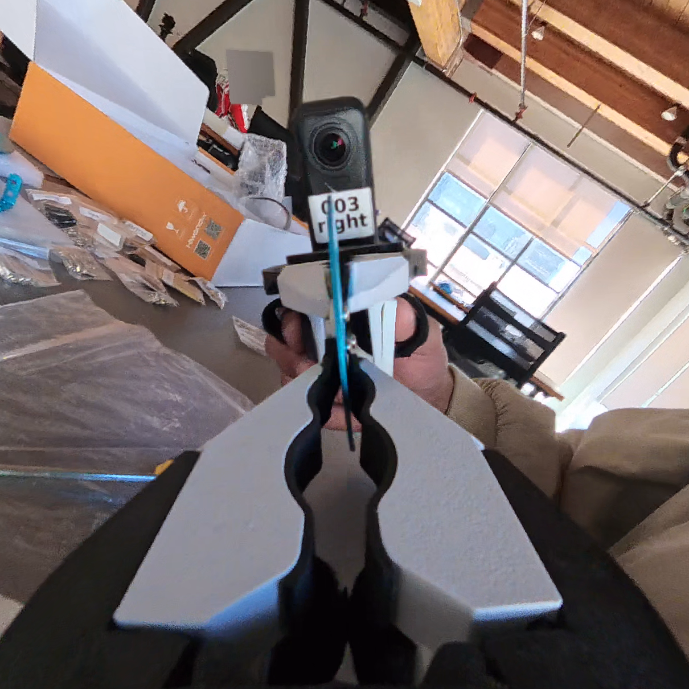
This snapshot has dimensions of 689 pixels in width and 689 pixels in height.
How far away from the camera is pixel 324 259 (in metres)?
0.27

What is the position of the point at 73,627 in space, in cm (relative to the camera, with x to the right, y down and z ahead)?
(-3.7, 3.9, 5.8)

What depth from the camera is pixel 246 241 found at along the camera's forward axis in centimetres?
54.1

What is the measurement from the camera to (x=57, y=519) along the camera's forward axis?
0.18 m

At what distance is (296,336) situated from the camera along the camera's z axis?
24.9 centimetres

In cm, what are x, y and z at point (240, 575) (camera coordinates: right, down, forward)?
(-1.6, 3.6, 6.6)

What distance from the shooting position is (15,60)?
2707 millimetres

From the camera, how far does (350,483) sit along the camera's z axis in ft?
1.11

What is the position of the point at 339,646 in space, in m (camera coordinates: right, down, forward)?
(-0.003, 0.144, 0.199)

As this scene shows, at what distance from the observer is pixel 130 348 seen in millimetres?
321

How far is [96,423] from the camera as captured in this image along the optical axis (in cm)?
23.9

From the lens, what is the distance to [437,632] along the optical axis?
6.3cm
